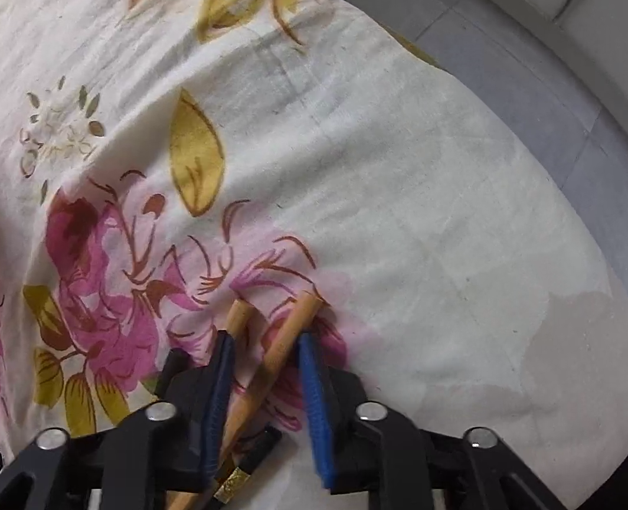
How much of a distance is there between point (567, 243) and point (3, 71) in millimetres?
324

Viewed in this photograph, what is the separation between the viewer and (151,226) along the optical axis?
13.5 cm

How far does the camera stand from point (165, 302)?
13.3 cm

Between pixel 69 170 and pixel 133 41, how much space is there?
0.072m

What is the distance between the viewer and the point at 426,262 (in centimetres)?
12.6

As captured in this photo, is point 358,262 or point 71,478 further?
point 358,262

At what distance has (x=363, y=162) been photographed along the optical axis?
5.10 inches

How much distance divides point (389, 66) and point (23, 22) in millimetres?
242

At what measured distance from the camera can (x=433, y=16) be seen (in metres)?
0.456

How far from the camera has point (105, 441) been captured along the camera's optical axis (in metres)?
0.063

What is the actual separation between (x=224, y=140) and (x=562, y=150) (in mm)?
521

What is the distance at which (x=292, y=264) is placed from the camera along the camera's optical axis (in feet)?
0.427

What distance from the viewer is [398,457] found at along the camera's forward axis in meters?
0.065

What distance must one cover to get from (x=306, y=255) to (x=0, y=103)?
0.211 meters

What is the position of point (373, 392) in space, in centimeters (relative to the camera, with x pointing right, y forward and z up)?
(2.3, 12.5, -5.0)

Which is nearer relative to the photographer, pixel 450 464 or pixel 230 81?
pixel 450 464

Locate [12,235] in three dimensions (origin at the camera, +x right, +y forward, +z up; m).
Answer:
(-0.154, 0.140, 0.010)

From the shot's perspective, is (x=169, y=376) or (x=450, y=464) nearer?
(x=450, y=464)

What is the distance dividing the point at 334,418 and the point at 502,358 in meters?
0.079

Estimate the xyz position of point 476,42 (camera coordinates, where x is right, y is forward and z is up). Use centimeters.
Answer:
(26.0, 45.1, 32.0)

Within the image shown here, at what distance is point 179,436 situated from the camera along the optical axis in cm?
7.1
